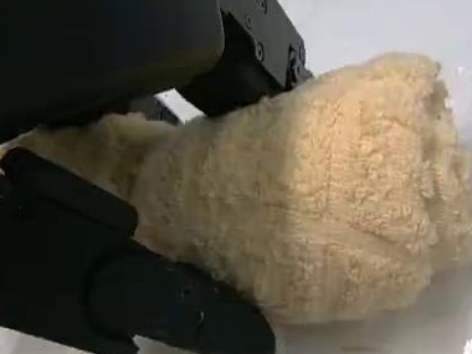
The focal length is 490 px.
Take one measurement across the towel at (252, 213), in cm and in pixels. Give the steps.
True size ≈ 5.1 cm
Edges: (230, 113), (276, 319)
Size in pixels = sqrt((276 - 230)^2 + (319 - 113)^2) = 211 px
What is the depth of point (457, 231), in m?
0.114
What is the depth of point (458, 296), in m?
0.127
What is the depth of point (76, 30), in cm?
6.6
